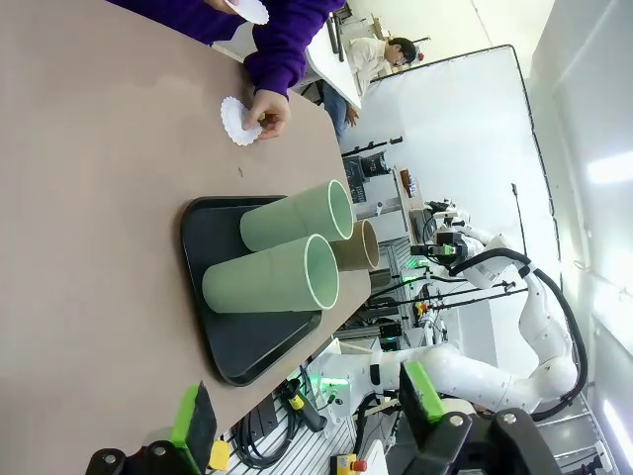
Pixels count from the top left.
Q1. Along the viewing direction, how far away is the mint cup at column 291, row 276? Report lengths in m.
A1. 0.374 m

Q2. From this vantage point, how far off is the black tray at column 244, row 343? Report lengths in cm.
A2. 48.9 cm

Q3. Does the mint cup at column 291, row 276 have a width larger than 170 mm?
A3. No

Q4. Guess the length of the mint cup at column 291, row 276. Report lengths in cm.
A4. 16.8 cm

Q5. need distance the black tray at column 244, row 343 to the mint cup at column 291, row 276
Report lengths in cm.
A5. 17.4 cm

